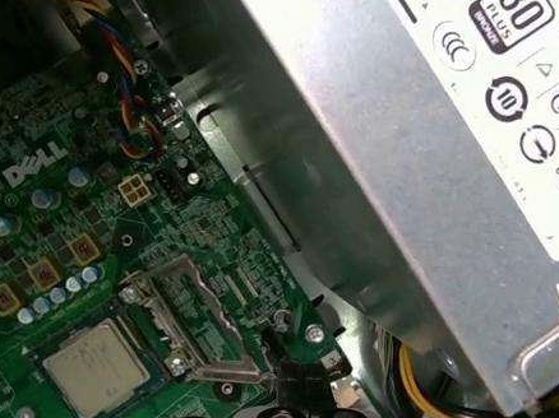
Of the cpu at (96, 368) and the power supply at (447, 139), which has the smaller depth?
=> The power supply
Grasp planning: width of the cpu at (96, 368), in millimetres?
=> 33 mm
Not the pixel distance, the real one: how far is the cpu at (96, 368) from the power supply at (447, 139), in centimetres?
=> 17.7 cm
